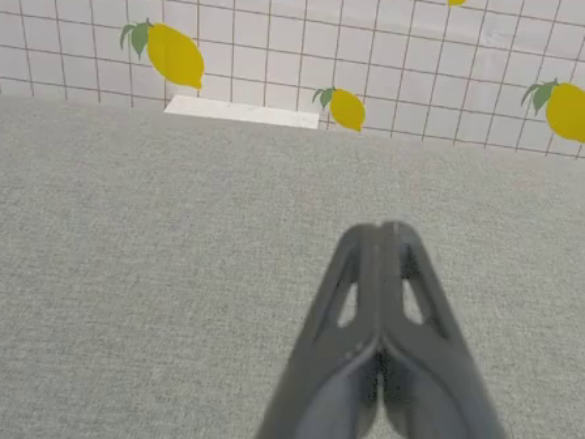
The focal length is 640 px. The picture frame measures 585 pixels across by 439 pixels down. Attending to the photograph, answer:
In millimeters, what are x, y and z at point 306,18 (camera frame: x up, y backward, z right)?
(281, -882, 18)

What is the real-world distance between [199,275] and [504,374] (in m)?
0.139

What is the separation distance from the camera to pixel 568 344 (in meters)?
0.270

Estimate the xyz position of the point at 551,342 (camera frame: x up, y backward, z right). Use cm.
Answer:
(-5.4, -26.9, 11.2)

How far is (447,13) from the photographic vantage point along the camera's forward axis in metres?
0.855

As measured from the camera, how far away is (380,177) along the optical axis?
1.264 ft

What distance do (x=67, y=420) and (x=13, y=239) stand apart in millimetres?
112

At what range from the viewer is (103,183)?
35.3cm

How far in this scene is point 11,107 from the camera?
437 mm

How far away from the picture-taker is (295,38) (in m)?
0.899

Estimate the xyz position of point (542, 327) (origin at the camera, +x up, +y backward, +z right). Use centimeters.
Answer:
(-4.8, -27.7, 11.1)

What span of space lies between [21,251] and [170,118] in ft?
0.588

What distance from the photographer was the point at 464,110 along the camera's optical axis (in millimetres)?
932

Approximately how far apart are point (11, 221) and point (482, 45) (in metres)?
0.727

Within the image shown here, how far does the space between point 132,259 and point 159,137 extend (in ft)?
0.442

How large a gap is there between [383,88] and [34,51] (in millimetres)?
512

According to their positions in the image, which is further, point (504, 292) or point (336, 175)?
point (336, 175)

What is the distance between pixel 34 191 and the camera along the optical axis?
342 millimetres

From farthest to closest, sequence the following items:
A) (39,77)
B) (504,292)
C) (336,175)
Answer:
(39,77)
(336,175)
(504,292)

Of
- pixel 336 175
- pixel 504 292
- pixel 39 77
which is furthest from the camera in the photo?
pixel 39 77

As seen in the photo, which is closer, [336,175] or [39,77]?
[336,175]

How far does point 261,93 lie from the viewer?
0.952 m
